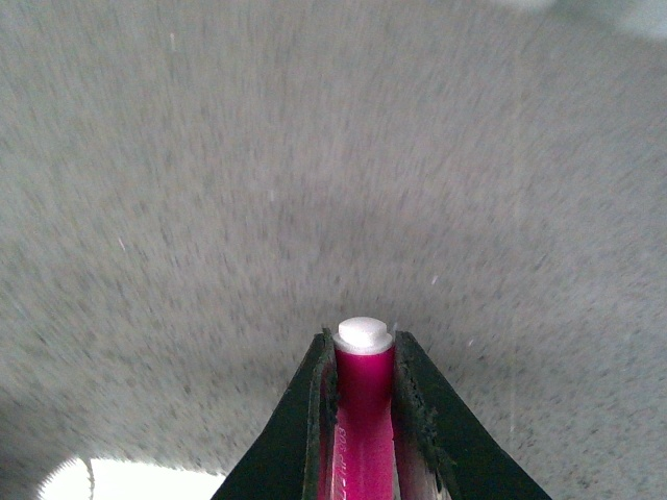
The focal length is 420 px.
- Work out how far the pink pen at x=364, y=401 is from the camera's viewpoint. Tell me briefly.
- In camera coordinates, the pink pen at x=364, y=401 has a depth of 9 cm.
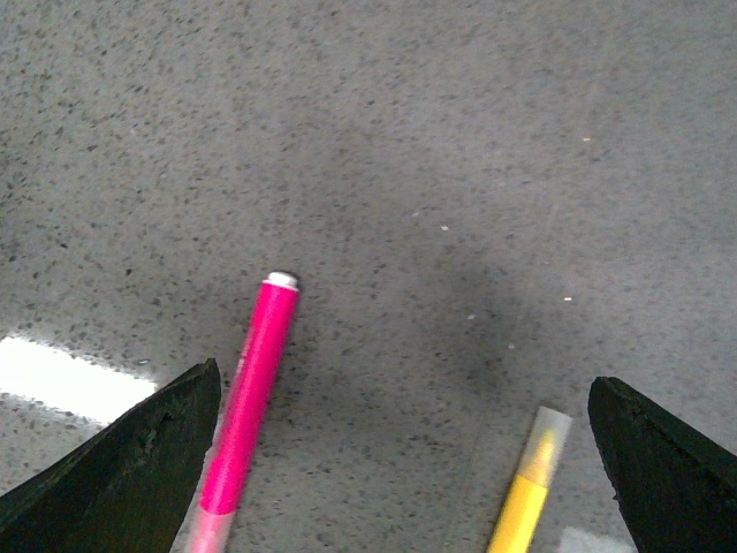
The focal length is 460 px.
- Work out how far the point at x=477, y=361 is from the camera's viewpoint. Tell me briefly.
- In camera coordinates, the point at x=477, y=361 has a depth of 22 cm.
